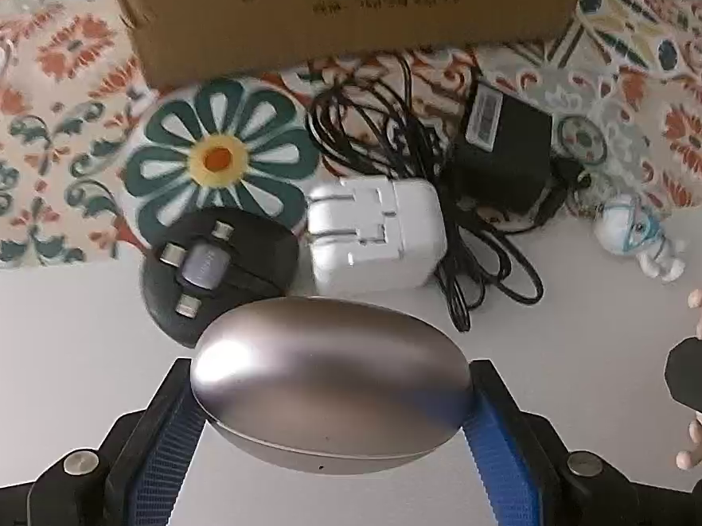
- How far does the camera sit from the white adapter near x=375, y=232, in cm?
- 15.3 cm.
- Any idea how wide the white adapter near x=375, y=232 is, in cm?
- 4.3 cm.
